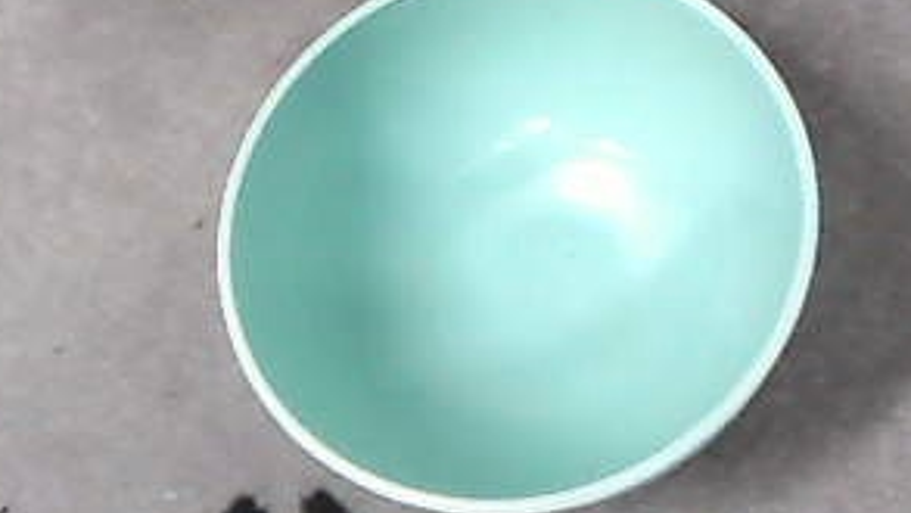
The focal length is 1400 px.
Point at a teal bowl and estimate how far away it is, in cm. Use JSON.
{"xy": [517, 225], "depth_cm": 33.5}
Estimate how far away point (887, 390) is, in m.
0.293
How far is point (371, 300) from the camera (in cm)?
33.1
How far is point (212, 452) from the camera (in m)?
0.345
